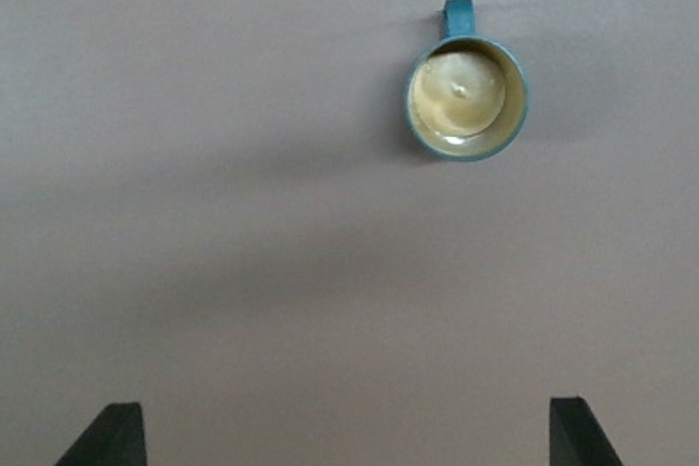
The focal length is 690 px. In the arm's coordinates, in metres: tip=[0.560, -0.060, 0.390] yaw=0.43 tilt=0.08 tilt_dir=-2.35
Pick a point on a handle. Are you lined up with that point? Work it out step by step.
Handle: pixel (459, 9)
Going straight down, the gripper lands at: (412, 163)
Offset right in the picture ≈ 0.036 m
Offset up in the picture ≈ 0.117 m
Picture right, in the arm's axes = (cos(yaw), sin(yaw)) = (cos(0.43), sin(0.43)) = (0.909, 0.417)
Picture up, in the arm's axes = (-sin(yaw), cos(yaw)) = (-0.417, 0.909)
Move = offset right · picture right + offset up · picture up = 0.036 · (0.909, 0.417) + 0.117 · (-0.417, 0.909) = (-0.016, 0.121) m
Goal = tip + move = (0.560, -0.060) + (-0.016, 0.121) = (0.544, 0.061) m
Length of the move = √((-0.016)² + 0.121²) = 0.122 m
Lined up (within 0.02 m)? 0.122 ≥ 0.02, so no
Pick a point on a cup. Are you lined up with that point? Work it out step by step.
Cup: pixel (468, 93)
Going straight down, the gripper lands at: (412, 163)
Offset right in the picture ≈ 0.044 m
Offset up in the picture ≈ 0.057 m
Picture right, in the arm's axes = (cos(yaw), sin(yaw)) = (cos(0.43), sin(0.43)) = (0.909, 0.417)
Picture up, in the arm's axes = (-sin(yaw), cos(yaw)) = (-0.417, 0.909)
Move = offset right · picture right + offset up · picture up = 0.044 · (0.909, 0.417) + 0.057 · (-0.417, 0.909) = (0.016, 0.070) m
Goal = tip + move = (0.560, -0.060) + (0.016, 0.070) = (0.576, 0.010) m
Length of the move = √(0.016² + 0.070²) = 0.072 m
Lined up (within 0.02 m)? 0.072 ≥ 0.02, so no
